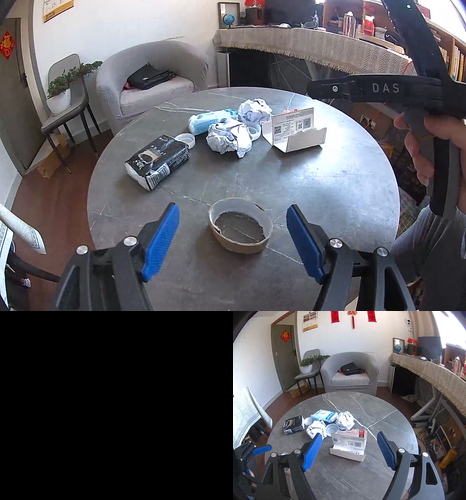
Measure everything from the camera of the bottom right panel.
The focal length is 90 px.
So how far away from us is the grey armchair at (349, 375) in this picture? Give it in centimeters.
114.9 centimeters

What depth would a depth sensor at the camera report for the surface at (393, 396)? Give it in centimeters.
135.7 centimeters

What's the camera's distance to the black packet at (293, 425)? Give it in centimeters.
23.4 centimeters

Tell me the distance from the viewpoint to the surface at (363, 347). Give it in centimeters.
125.5 centimeters

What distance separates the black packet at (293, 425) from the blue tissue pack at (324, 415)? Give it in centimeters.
10.5 centimeters

